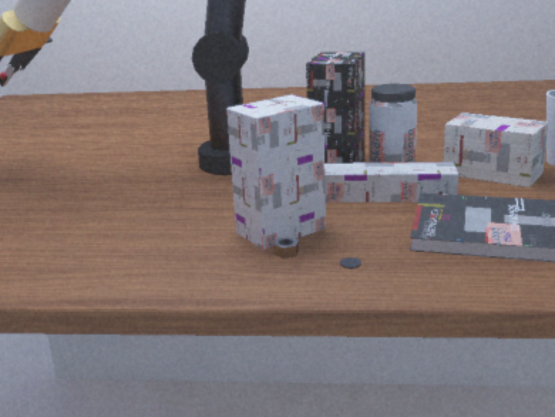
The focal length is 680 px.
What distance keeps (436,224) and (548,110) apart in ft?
1.07

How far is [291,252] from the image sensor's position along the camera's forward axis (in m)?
0.76

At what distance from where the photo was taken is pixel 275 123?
28.95 inches

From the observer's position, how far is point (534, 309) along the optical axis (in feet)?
2.08

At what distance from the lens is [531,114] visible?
4.144 feet

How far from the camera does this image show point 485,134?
3.046 ft

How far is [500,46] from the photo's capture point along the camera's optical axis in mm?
1506

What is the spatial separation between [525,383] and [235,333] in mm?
1415

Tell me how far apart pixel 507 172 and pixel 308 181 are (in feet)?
1.03

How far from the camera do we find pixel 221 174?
1.02 metres

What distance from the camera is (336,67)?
3.027 feet

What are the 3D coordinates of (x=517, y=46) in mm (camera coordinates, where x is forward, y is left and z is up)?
(1503, -534, 362)

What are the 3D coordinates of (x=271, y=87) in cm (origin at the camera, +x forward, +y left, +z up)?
(158.5, 1.5, 28.5)
